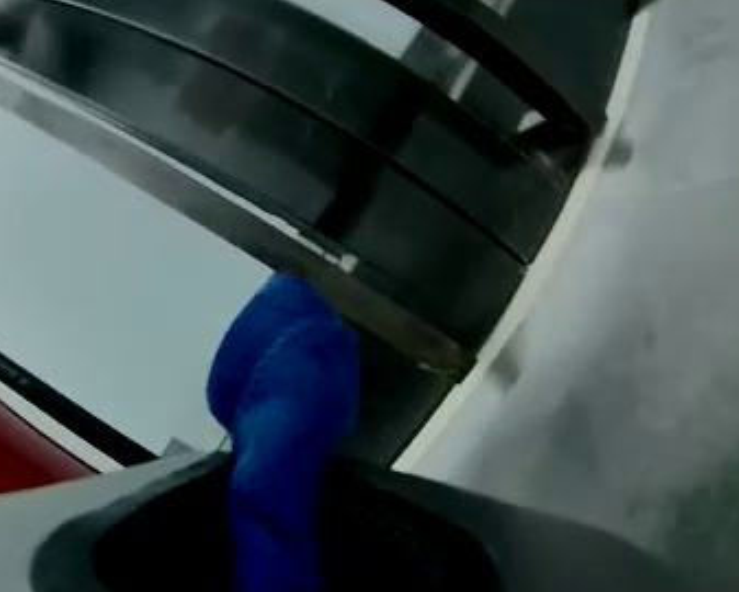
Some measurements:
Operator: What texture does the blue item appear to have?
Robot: Soft and fuzzy, like fabric
Operator: Which one is deeper in the image, the cloth at (283, 395) or point (542, 441)?
Robot: Farther: point (542, 441)
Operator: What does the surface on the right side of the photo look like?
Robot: It is a blurry, mottled grey surface.
Operator: Tell me the distance from the viewpoint to point (200, 314).
Robot: 0.294 m or so.
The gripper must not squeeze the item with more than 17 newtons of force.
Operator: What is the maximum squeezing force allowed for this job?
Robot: 17 newtons
Operator: What's the range from the camera to point (334, 64)?
Robot: It's roughly 0.283 m from the lens.
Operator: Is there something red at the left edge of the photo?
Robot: Yes, part of a red object shows at the lower left edge.
